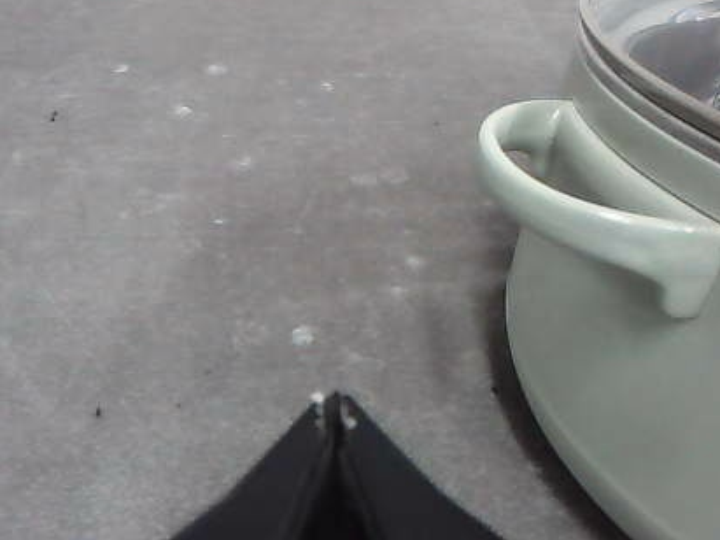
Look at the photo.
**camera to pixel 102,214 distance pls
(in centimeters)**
39.2

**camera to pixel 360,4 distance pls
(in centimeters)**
68.9

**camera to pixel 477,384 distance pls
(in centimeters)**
30.8

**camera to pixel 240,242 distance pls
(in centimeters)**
37.9

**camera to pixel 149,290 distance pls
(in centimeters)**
34.5

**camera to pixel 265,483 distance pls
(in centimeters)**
9.8

